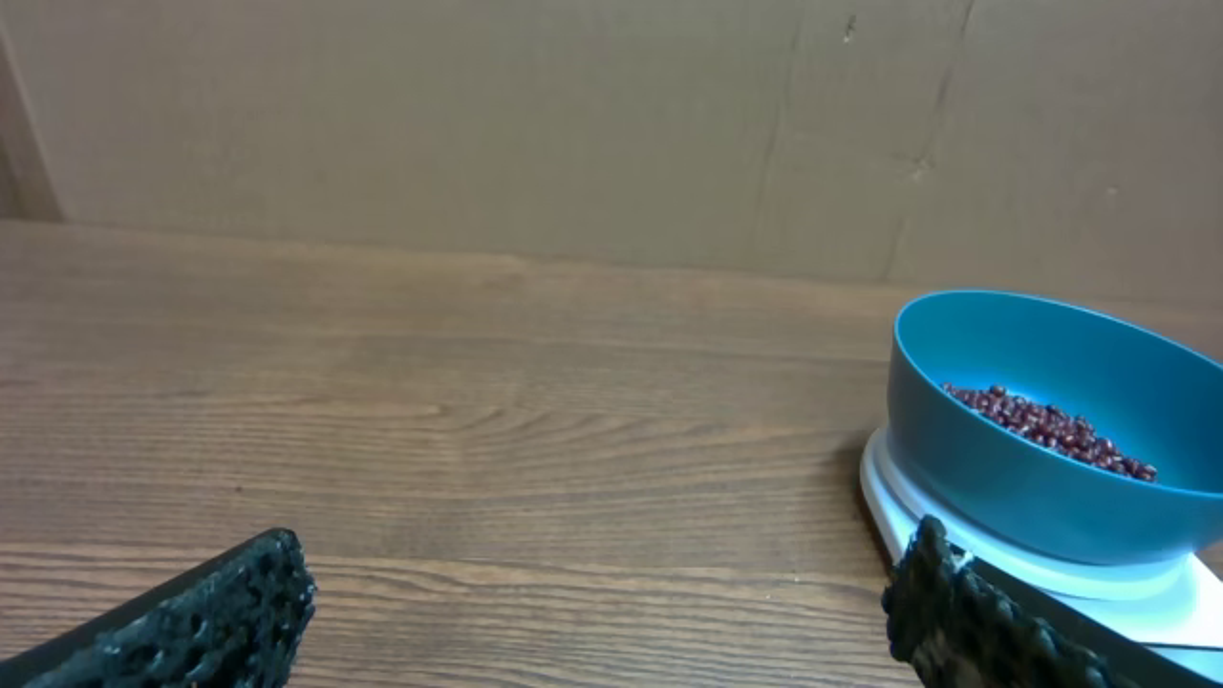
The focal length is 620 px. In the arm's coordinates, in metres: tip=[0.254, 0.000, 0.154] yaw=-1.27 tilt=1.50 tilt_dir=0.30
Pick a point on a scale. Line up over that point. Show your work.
Scale: at (1157, 601)
Going straight down, the gripper lands: below the picture
Gap right in the picture ≈ 0.260 m
Gap up in the picture ≈ 0.118 m
Picture right, in the arm's axes = (cos(yaw), sin(yaw)) = (cos(-1.27), sin(-1.27)) = (0.296, -0.955)
Picture up, in the arm's axes = (-sin(yaw), cos(yaw)) = (0.955, 0.296)
Move = gap right * picture right + gap up * picture up = 0.260 * (0.296, -0.955) + 0.118 * (0.955, 0.296) = (0.190, -0.213) m
Goal = tip + move = (0.254, 0.000) + (0.190, -0.213) = (0.444, -0.213) m
Distance to move = sqrt(0.190^2 + (-0.213)^2) = 0.285 m
Lined up before the move (within 0.02 m)? 0.285 >= 0.02, so no
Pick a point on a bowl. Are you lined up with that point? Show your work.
Bowl: at (1067, 356)
Going straight down, the gripper lands: below the picture
Gap right in the picture ≈ 0.276 m
Gap up in the picture ≈ 0.245 m
Picture right, in the arm's axes = (cos(yaw), sin(yaw)) = (cos(-1.27), sin(-1.27)) = (0.296, -0.955)
Picture up, in the arm's axes = (-sin(yaw), cos(yaw)) = (0.955, 0.296)
Move = gap right * picture right + gap up * picture up = 0.276 * (0.296, -0.955) + 0.245 * (0.955, 0.296) = (0.316, -0.191) m
Goal = tip + move = (0.254, 0.000) + (0.316, -0.191) = (0.570, -0.191) m
Distance to move = sqrt(0.316^2 + (-0.191)^2) = 0.369 m
Lined up (within 0.02 m)? 0.369 >= 0.02, so no
